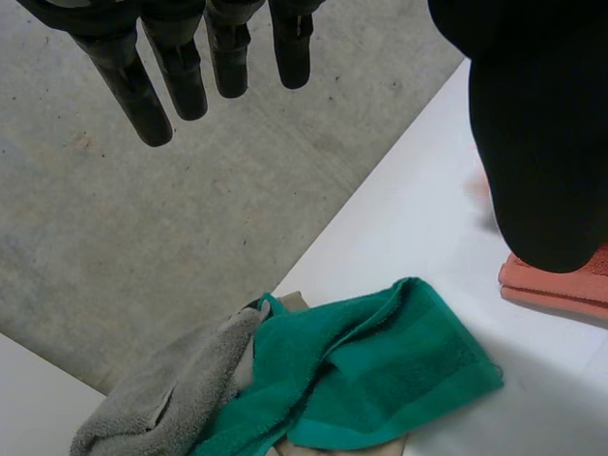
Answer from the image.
Q1. how far between the spot at pixel (x=139, y=242) and the grey cloth @ (x=179, y=391)
A1. about 36.0 cm

Q2. Looking at this photo, would you say the teal cloth @ (x=381, y=362) is nearer to the camera than the spot at pixel (x=342, y=85)? Yes or no?
A2. yes

Q3. Depth estimate for the grey cloth @ (x=179, y=391), please.
A3. about 36.0 cm

